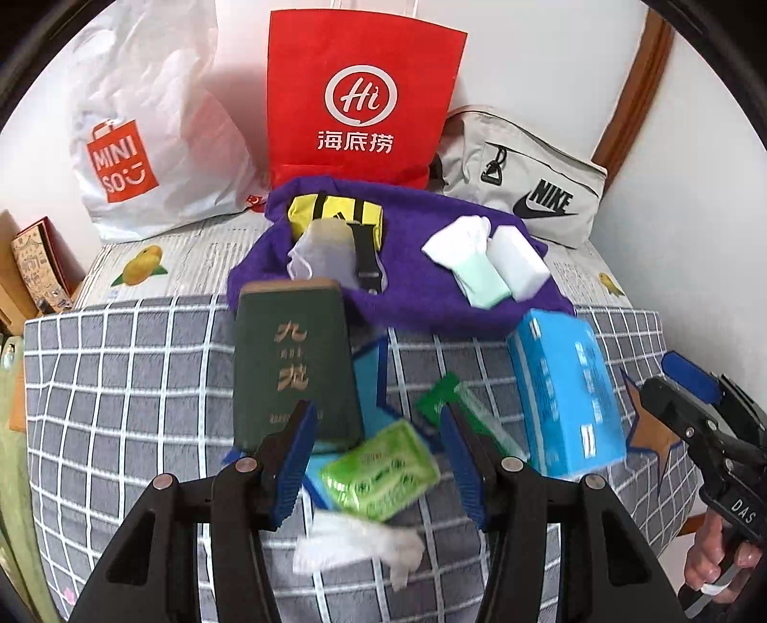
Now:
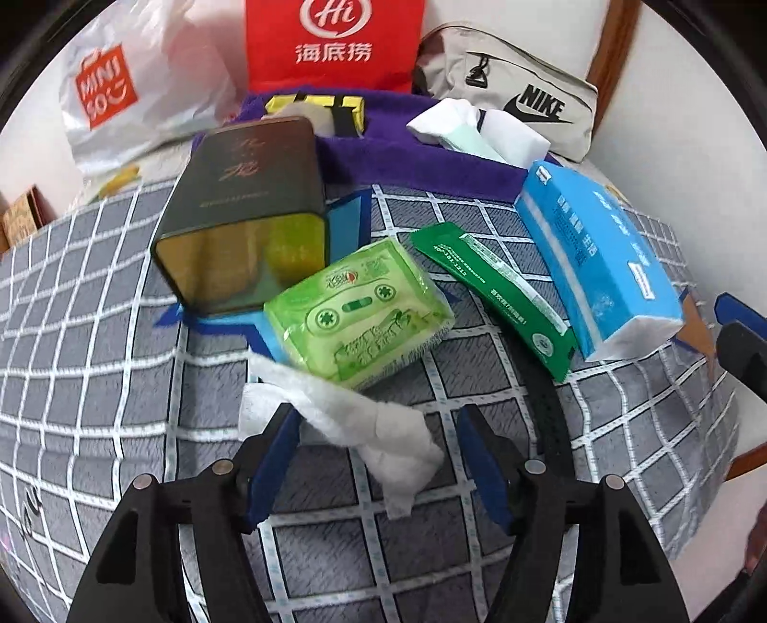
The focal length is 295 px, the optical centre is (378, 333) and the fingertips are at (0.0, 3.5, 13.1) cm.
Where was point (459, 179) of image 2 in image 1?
[461, 326]
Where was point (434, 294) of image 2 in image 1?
[430, 463]
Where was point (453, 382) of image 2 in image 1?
[436, 511]
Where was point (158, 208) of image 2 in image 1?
[198, 338]
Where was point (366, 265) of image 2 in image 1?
[386, 445]
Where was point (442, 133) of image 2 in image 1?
[453, 266]
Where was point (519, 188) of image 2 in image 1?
[513, 328]
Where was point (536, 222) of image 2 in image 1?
[521, 366]
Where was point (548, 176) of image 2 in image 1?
[538, 332]
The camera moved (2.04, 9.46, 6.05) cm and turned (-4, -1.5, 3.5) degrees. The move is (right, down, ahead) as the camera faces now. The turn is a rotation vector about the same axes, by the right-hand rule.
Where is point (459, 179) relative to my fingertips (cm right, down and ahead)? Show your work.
In image 1: (461, 326)
Lens distortion: too large to triangulate
Estimated depth: about 20.9 cm
Right of the camera: about 6.5 cm
Down from the camera: about -12.4 cm
Offset = (right, down, depth) - fingertips = (6.5, -12.4, 20.9) - (0.0, 3.5, 13.1) = (6.5, -15.9, 7.8) cm
Between the fingers? no
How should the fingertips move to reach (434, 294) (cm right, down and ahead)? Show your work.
In image 1: (430, 463)
Lens distortion: too large to triangulate
Estimated depth: about 13.7 cm
Right of the camera = (x - centre x) * depth / focal length = (434 - 378) * 13.7 / 295 = 2.6 cm
Down from the camera = (y - centre y) * depth / focal length = (294 - 333) * 13.7 / 295 = -1.8 cm
Offset = (right, down, depth) - fingertips = (2.6, -1.8, 13.7) - (0.0, 3.5, 13.1) = (2.6, -5.3, 0.6) cm
Between the fingers? no
